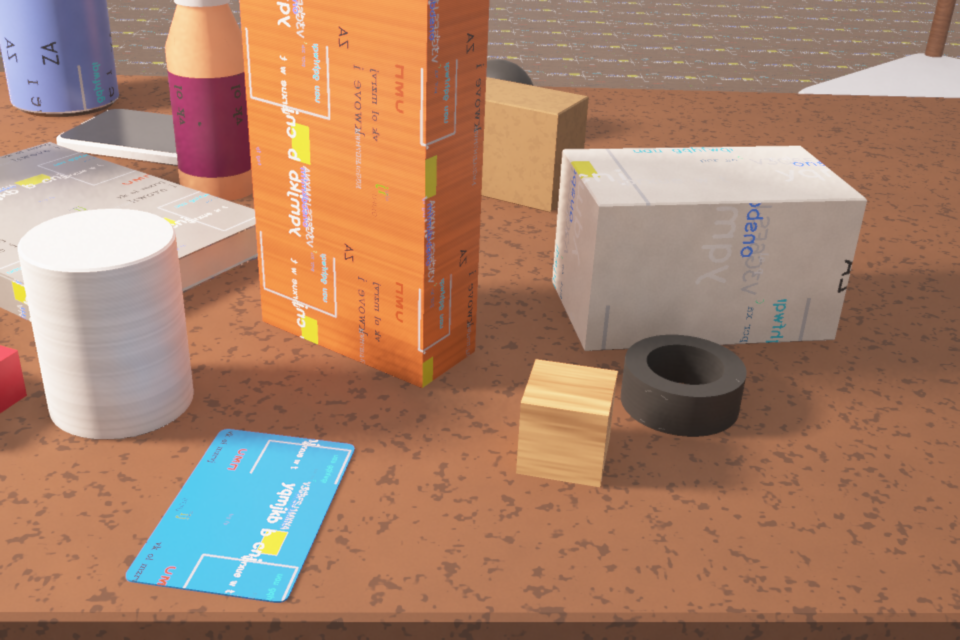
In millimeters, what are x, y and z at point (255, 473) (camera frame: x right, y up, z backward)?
(-83, -56, -381)

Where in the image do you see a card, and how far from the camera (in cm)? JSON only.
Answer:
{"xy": [245, 517], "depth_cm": 35.9}

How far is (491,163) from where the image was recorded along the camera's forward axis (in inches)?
24.27

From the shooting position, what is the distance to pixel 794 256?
0.461m

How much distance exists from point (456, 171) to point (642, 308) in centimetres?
11.2

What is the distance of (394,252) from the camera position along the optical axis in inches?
16.34

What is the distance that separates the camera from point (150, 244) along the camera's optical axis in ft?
1.251

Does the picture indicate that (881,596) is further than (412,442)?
No

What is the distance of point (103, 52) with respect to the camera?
73.0 centimetres

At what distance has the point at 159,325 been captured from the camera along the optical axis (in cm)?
38.7

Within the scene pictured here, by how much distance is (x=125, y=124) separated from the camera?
0.697m

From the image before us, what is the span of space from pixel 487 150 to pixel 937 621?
1.223 ft

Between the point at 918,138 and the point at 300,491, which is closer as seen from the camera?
the point at 300,491

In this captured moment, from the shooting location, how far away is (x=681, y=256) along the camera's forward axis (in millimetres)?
453

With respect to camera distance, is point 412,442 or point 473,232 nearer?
point 412,442

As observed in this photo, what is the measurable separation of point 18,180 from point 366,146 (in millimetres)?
273

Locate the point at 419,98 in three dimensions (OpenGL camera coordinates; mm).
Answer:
(-22, 81, -378)

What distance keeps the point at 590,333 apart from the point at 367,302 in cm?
10.2
